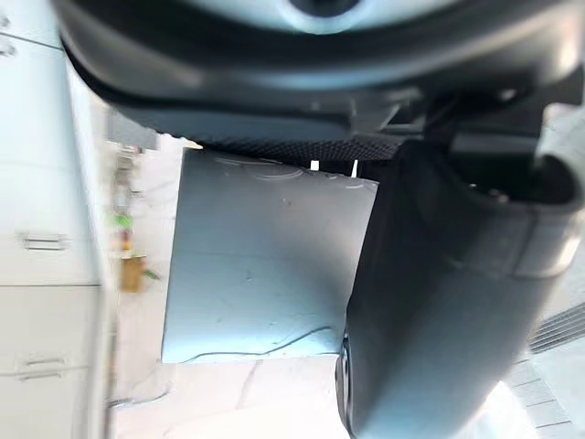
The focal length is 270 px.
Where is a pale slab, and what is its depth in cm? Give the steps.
Location: (264, 257)
Opposite edges: (248, 354), (281, 163)
Span in the image = √((281 - 248)² + (354 - 163)²) = 194 px
Actual span ≈ 5.8 cm
Depth = focal length × actual span / span in the image = 270 × 5.8 / 194 = 8.1 cm
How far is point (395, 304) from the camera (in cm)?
5.6
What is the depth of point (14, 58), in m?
0.624
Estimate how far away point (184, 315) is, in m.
0.076
